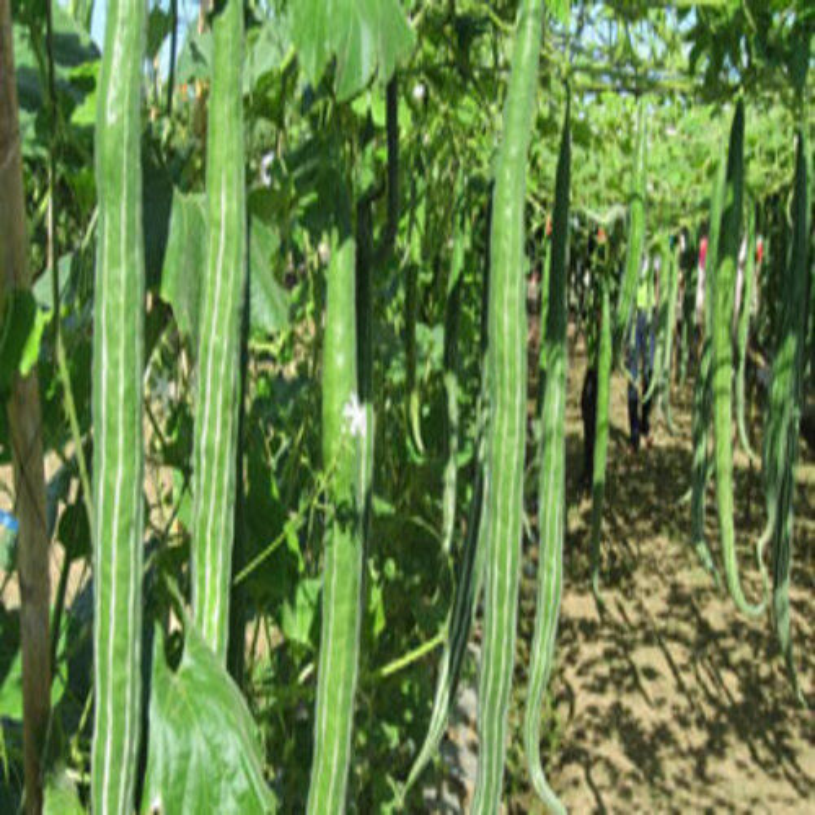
(1) Checking: how far is the broad heart-shaped leaf at pixel (x=201, y=739) from the long green gourd at pixel (x=460, y=594)? In feet, please. Return JSON.
Solution: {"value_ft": 2.1}
(2) what is distance of the large green leaf at pixel (x=193, y=264) to the camera
In feet, please. Return JSON.
Solution: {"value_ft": 7.2}
(3) What's the range from the camera to the broad heart-shaped leaf at pixel (x=201, y=739)? In feet, please. Return JSON.
Solution: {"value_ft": 6.6}
